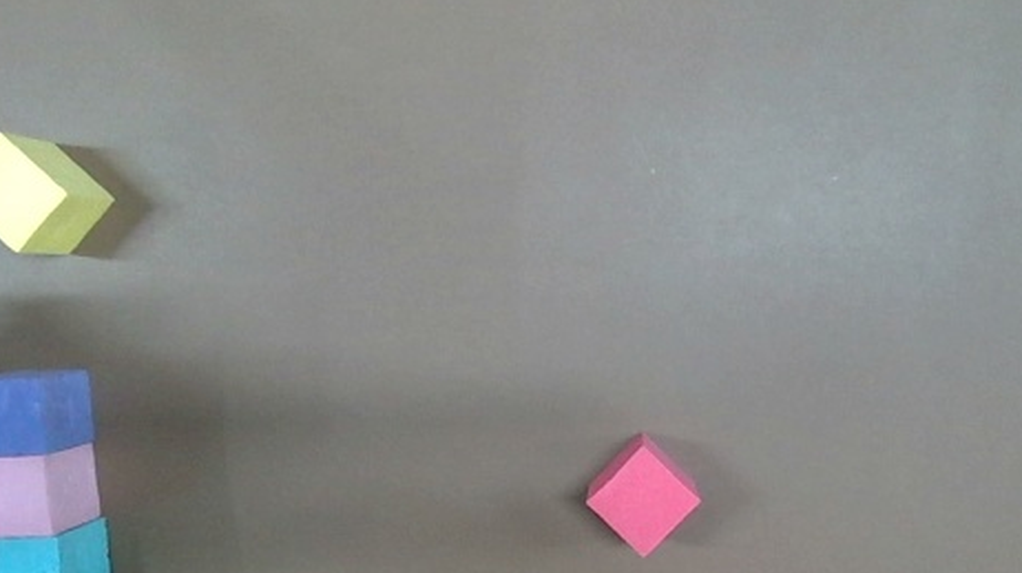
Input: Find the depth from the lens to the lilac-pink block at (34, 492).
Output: 632 mm
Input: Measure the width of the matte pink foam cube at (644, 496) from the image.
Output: 68 mm
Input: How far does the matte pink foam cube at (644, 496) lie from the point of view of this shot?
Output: 619 mm
